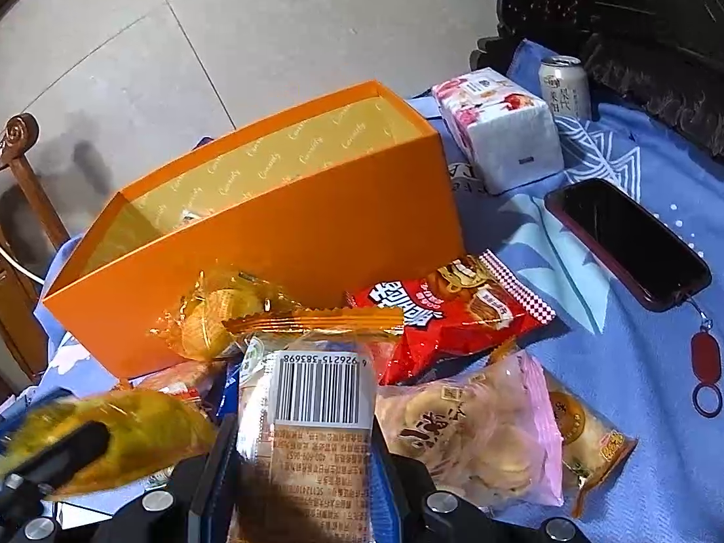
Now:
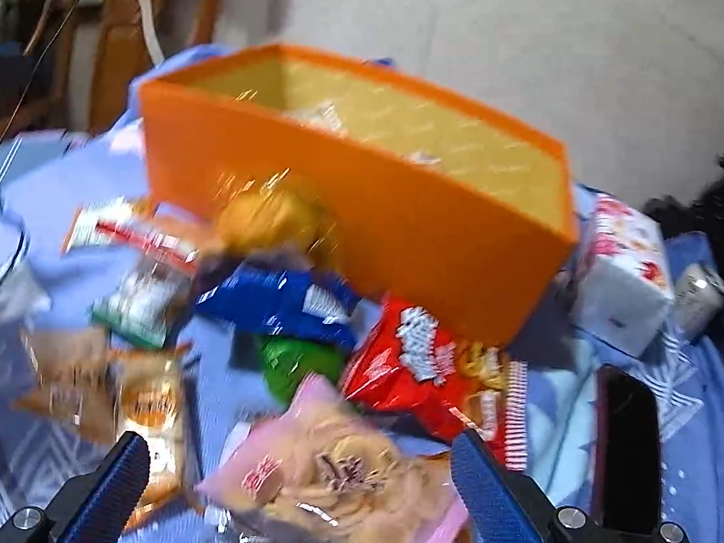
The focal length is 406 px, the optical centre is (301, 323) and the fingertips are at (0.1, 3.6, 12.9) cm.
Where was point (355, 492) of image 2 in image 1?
[448, 434]
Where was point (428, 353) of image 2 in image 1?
[412, 305]
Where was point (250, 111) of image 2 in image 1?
[139, 254]
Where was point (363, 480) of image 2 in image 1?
[445, 422]
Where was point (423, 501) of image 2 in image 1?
[502, 397]
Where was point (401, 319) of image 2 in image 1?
[373, 301]
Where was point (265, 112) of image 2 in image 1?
[151, 247]
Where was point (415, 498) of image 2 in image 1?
[494, 400]
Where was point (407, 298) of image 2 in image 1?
[364, 284]
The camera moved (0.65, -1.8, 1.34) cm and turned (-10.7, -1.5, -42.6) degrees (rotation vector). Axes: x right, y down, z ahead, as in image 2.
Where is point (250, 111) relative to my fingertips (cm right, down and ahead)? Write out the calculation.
Same point in image 1: (139, 254)
Lens distortion: too large to triangulate
Estimated depth ≈ 23.8 cm
Right of the camera ≈ -3.3 cm
Down from the camera ≈ -13.9 cm
From the fingertips = (right, down, depth) - fingertips = (-3.3, -13.9, 23.8) - (0.1, 3.6, 12.9) = (-3.4, -17.5, 10.9) cm
Would the fingertips close on that exact spot? no
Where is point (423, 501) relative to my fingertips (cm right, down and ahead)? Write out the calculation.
Same point in image 1: (502, 397)
Lens distortion: significant, but it mostly cancels in the depth
With the camera's turn undone = (502, 397) rotated by (10.7, 1.5, 42.6) degrees = (431, 443)
Disparity in y = 443 - 501 = -58 px
Pixels from centre = 443 - 323 = 120 px
Depth = (focal length * move down - pixels from centre * move ahead) / disparity = (406 * (-1.8) - 120 * 1.34) / (-58) = (-730.8 - 160.8) / (-58) = -891.6 / (-58) = 15.4 cm
Right of the camera ≈ 5.2 cm
Down from the camera ≈ 7.5 cm
From the fingertips = (right, down, depth) - fingertips = (5.2, 7.5, 15.4) - (0.1, 3.6, 12.9) = (5.1, 3.9, 2.5) cm
Would the fingertips close on that exact spot? no
